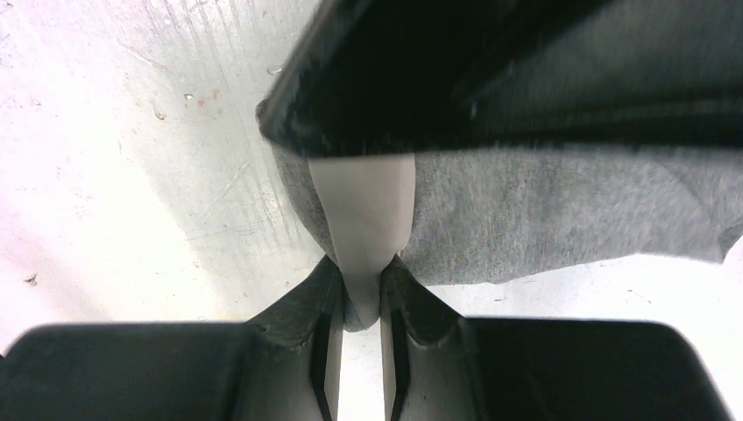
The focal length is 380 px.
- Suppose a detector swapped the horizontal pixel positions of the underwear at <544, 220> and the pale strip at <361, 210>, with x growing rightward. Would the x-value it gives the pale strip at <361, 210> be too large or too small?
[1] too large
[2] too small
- 1
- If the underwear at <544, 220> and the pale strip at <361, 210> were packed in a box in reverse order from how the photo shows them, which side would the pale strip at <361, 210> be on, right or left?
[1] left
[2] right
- 2
